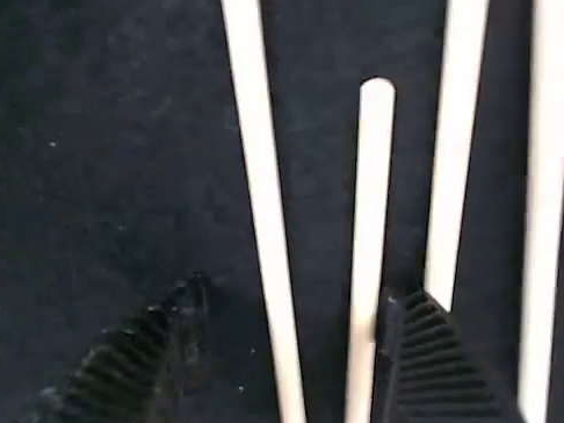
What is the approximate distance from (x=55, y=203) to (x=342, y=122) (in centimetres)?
6.0

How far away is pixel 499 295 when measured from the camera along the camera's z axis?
11.7 centimetres

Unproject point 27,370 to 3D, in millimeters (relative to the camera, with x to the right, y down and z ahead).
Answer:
(-63, 39, 127)

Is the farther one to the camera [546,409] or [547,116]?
[546,409]

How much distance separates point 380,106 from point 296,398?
76 millimetres

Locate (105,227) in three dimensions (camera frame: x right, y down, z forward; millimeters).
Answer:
(-37, 3, 108)

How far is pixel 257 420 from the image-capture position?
13.7cm

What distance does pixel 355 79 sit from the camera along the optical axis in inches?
3.69

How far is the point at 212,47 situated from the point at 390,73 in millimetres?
31

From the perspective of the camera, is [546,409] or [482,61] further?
[546,409]

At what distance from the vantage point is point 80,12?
8.9 cm

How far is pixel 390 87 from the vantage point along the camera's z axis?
0.095 meters

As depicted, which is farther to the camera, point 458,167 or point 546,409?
point 546,409

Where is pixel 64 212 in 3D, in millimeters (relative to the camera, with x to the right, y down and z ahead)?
(-45, 0, 106)

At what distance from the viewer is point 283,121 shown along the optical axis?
98 millimetres

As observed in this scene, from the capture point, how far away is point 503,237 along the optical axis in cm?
11.0

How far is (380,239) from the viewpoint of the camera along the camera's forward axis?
4.34 inches

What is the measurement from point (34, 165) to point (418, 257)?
0.265ft

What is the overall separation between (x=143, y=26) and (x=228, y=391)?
0.291 ft

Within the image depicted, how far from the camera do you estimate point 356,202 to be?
106mm
